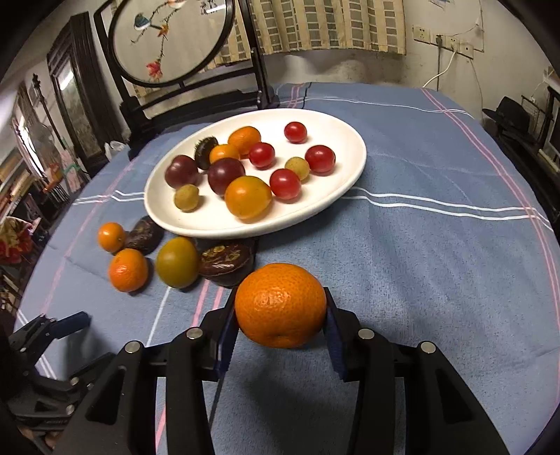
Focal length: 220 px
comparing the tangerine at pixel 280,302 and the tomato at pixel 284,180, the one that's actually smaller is the tomato.
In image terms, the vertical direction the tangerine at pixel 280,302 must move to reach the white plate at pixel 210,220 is up.
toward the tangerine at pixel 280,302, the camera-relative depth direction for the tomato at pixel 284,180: closer
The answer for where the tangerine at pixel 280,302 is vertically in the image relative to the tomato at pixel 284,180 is down.
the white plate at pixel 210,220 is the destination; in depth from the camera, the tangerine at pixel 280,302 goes farther
